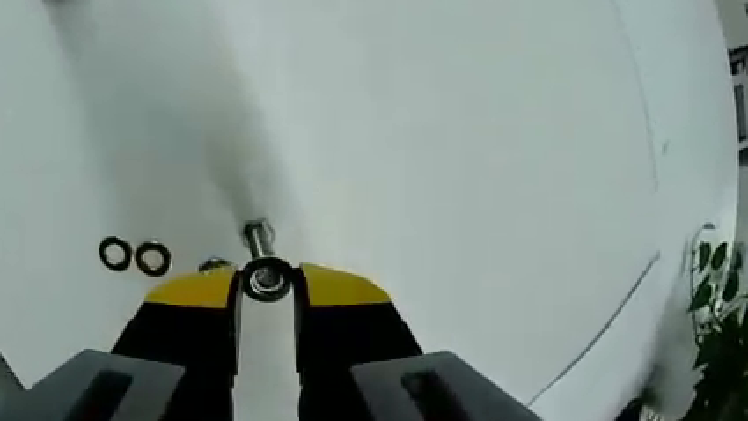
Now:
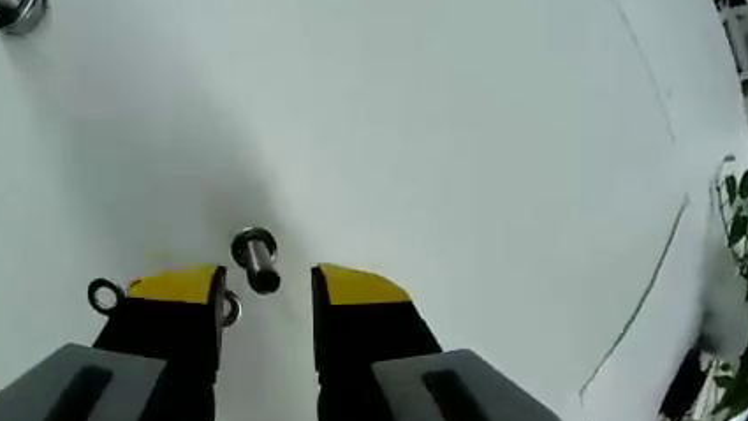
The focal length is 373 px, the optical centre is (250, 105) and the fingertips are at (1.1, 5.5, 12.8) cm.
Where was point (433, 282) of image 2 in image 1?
[414, 286]
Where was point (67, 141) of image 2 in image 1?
[98, 109]
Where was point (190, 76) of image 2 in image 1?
[222, 65]
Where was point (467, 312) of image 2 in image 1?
[443, 317]
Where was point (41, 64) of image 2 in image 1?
[80, 30]
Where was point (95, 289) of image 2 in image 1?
[106, 246]
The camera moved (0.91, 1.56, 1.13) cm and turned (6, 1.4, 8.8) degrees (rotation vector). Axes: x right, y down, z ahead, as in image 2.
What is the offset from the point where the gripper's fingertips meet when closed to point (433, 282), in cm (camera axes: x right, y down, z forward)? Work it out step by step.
Same point in image 1: (414, 286)
Lens distortion: too large to triangulate
Depth by eye: about 15.9 cm
Right of the camera: about 9.4 cm
Down from the camera: about 9.1 cm
From the fingertips = (right, down, depth) - fingertips = (9.4, 9.1, 15.9) - (1.1, 5.5, 12.8) = (8.3, 3.6, 3.1) cm
Is that point where the fingertips would close? no
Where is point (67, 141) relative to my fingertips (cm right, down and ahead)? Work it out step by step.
Same point in image 1: (98, 109)
Lens distortion: noticeable, but triangulation still works here
Without the rotation = (98, 109) rotated by (-6, -1.4, -8.8) degrees = (91, 173)
Disparity in y = 173 - 141 = 32 px
Pixels from centre = 173 - 105 = 68 px
Depth = (focal length * move down - pixels from centre * move ahead) / disparity = (373 * 1.56 - 68 * 1.13) / 32 = (581.88 - 76.84) / 32 = 505.04 / 32 = 15.8 cm
Right of the camera: about -8.5 cm
Down from the camera: about 1.7 cm
From the fingertips = (right, down, depth) - fingertips = (-8.5, 1.7, 15.8) - (1.1, 5.5, 12.8) = (-9.6, -3.8, 3.0) cm
Is that point where the fingertips would close? no
